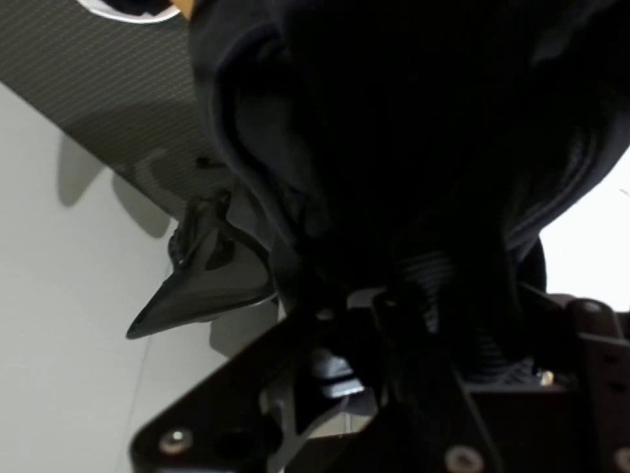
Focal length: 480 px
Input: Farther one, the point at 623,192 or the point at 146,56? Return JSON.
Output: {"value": "point at 146,56"}
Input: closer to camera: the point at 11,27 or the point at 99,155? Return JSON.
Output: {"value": "point at 11,27"}
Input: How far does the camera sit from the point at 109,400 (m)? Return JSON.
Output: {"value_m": 2.11}
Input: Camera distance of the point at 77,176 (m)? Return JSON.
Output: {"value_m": 2.16}
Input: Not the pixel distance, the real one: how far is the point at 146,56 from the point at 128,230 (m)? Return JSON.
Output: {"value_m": 0.84}
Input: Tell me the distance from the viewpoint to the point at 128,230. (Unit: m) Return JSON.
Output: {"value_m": 2.32}
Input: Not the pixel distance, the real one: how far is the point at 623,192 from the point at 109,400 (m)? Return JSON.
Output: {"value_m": 2.10}
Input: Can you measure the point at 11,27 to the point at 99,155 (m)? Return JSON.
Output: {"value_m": 0.61}
